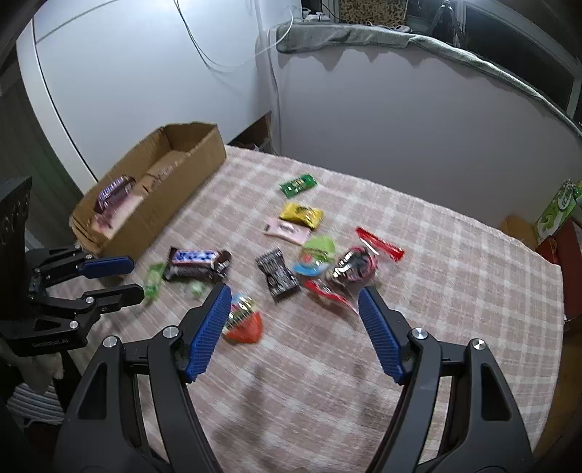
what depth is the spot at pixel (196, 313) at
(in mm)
82 millimetres
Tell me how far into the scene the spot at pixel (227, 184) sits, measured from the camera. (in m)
0.307 metres
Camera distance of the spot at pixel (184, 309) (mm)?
200 millimetres
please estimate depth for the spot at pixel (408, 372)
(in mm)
58 millimetres
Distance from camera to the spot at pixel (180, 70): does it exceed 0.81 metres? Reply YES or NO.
NO
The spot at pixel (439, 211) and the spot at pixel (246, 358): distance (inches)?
11.0 inches
